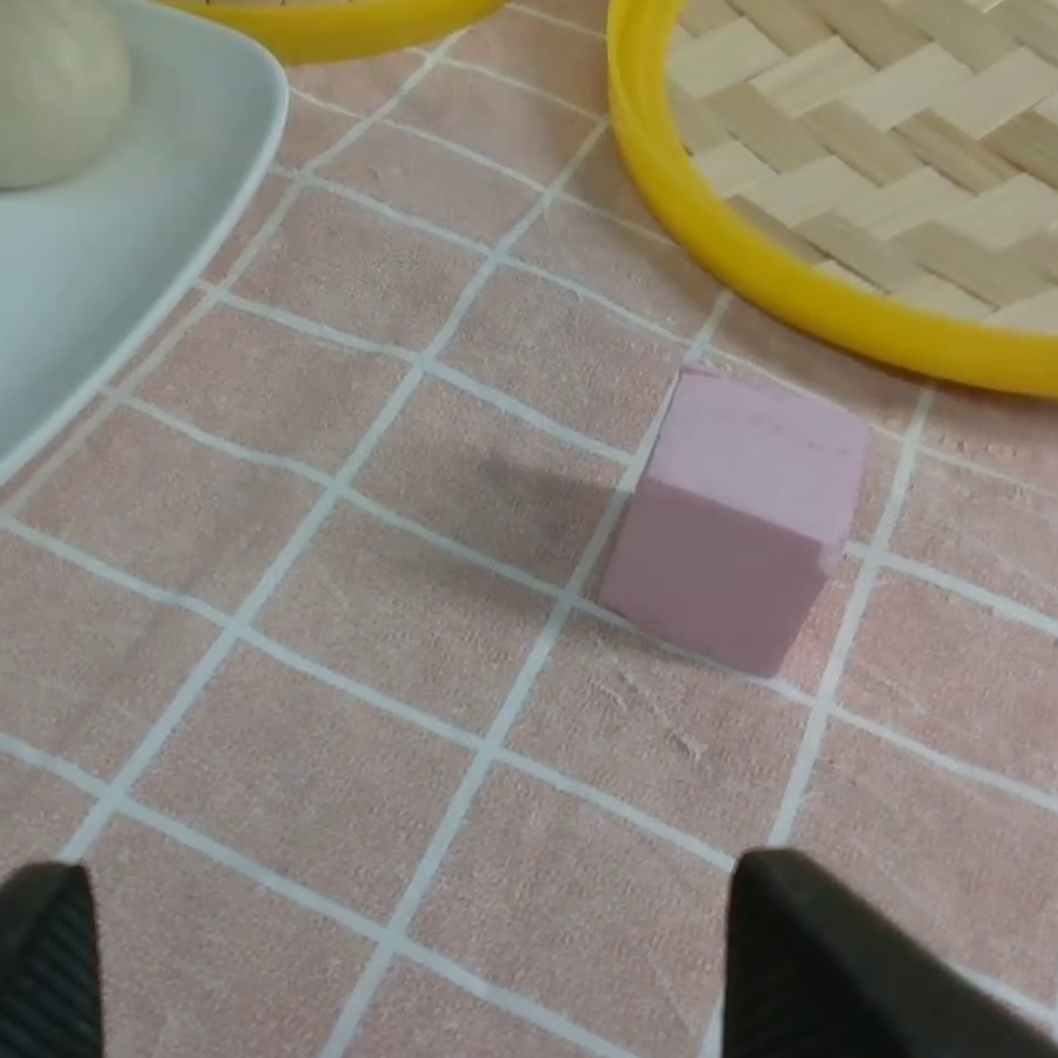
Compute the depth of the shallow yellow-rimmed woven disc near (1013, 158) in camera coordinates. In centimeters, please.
37 cm

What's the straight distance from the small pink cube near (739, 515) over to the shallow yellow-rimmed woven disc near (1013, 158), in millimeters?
183 mm

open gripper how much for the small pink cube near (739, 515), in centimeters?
3 cm

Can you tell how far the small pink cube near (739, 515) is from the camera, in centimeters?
25 cm

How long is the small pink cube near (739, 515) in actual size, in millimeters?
48 mm

